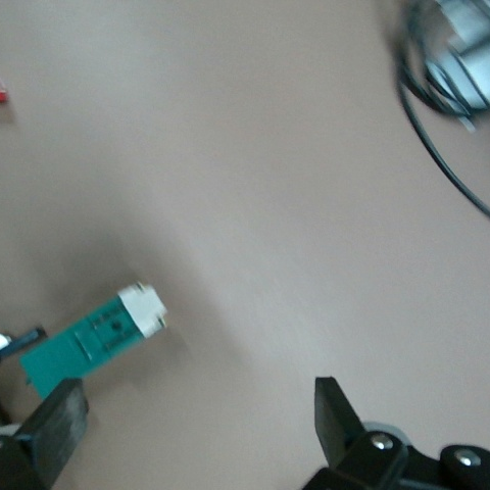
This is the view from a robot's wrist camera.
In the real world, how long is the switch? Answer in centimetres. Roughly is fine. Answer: 13 cm
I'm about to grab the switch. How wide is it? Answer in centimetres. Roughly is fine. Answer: 4 cm
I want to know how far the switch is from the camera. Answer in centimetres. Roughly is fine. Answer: 33 cm
